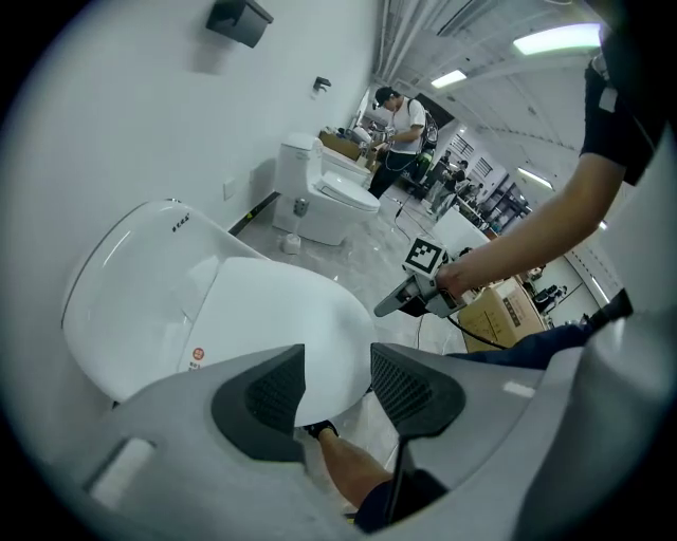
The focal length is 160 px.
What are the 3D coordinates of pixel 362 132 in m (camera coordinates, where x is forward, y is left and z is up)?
(1.838, -0.358, 1.913)

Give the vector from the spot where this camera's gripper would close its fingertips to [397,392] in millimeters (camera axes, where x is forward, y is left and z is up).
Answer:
(-47, -21, -7)

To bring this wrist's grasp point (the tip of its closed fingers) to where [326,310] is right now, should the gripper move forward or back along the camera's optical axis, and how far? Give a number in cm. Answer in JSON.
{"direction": "forward", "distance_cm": 29.7}

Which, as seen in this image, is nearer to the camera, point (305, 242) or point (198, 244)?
point (198, 244)

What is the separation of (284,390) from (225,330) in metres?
0.27

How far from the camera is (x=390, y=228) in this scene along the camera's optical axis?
1.99 metres

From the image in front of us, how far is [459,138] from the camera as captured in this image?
3106 mm

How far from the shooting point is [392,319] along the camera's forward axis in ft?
3.45

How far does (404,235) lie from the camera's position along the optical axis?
81.49 inches

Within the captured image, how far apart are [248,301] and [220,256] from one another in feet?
0.48

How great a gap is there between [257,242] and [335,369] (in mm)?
964

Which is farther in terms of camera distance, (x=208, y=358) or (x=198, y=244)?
(x=198, y=244)

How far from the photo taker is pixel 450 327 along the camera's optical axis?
1236 mm

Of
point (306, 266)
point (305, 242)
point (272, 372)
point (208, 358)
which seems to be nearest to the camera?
point (272, 372)

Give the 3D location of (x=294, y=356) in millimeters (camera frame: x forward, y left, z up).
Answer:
(84, 25, -52)

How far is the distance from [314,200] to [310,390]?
0.95 meters

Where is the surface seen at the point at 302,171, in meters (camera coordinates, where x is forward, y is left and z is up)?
(0.817, 0.198, 0.548)

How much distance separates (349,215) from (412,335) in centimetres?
94.5

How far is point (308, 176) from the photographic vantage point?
2.825 feet

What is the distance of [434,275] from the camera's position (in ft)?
0.85

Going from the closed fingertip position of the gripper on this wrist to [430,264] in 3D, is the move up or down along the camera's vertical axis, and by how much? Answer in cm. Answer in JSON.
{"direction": "up", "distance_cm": 5.9}

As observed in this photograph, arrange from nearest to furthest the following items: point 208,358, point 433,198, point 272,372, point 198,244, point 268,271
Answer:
point 272,372 → point 208,358 → point 198,244 → point 268,271 → point 433,198

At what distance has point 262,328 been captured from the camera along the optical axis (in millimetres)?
299

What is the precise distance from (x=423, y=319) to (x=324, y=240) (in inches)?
40.28

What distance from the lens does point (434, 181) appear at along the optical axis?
374.7 cm

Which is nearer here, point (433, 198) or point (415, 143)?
point (415, 143)

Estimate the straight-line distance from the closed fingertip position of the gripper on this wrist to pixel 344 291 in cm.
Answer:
36.4
